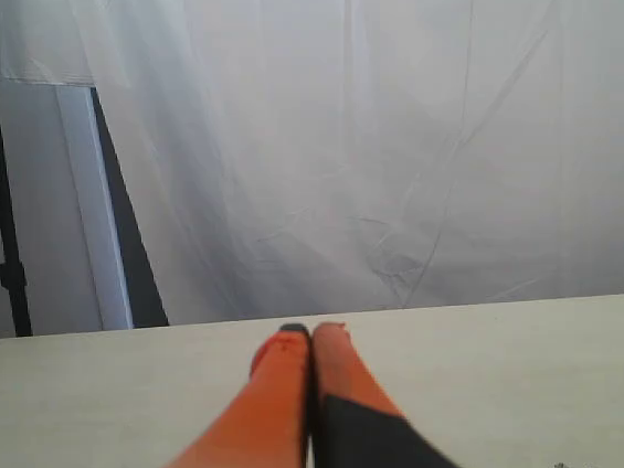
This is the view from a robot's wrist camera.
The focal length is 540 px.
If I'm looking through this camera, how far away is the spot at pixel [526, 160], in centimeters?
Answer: approx. 80.3 cm
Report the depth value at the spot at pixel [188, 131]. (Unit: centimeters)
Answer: approx. 81.1 cm
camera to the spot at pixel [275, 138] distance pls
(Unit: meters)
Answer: approx. 0.811 m
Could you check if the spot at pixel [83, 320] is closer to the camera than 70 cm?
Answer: nope
